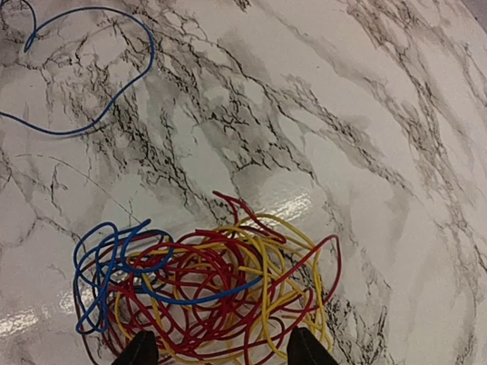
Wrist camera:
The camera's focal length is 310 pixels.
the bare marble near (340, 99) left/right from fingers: 4 inches right
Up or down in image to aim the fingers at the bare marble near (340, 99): up
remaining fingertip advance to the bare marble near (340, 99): 6 inches
